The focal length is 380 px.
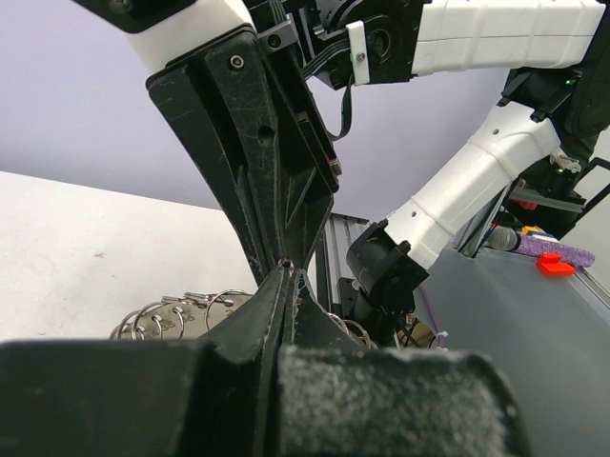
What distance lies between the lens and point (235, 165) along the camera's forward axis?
18.1 centimetres

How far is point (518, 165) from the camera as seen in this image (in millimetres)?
386

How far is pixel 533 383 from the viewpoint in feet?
1.64

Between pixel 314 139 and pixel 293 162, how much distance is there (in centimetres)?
1.7

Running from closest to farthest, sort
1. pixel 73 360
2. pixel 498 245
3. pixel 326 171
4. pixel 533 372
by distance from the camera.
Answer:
pixel 73 360
pixel 326 171
pixel 533 372
pixel 498 245

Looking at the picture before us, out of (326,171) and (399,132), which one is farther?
(399,132)

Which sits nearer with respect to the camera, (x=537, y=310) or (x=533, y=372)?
(x=533, y=372)

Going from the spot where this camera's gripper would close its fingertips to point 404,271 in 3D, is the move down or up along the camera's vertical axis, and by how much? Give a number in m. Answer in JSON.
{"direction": "down", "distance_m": 0.026}

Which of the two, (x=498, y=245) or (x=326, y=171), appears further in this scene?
(x=498, y=245)

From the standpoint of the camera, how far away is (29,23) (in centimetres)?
57.6

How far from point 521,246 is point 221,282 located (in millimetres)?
639

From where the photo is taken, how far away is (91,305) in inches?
17.72

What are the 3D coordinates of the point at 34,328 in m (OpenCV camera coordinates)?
(-0.294, 0.106, 0.406)

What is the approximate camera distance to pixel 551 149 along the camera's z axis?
1.247 feet

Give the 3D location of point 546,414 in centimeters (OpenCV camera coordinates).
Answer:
(30.2, 22.6, 45.9)

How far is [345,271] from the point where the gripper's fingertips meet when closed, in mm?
480

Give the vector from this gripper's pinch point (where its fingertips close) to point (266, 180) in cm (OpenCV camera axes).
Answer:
(-1.2, -4.1, 2.1)

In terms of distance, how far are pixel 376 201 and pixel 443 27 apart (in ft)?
1.59

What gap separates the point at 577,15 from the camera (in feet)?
1.02

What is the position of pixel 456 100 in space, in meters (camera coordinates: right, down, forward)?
(0.262, -0.227, 0.637)

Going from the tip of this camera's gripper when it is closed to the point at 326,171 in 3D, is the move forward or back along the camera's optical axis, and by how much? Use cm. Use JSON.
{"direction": "forward", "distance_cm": 6.0}

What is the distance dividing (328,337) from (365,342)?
42.2 cm

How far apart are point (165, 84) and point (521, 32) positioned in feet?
0.96

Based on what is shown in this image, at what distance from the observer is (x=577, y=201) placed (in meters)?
1.24

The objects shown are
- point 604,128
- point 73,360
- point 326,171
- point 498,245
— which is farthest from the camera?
point 498,245

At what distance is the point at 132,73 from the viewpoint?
0.62 meters

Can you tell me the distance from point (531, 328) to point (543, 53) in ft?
1.47
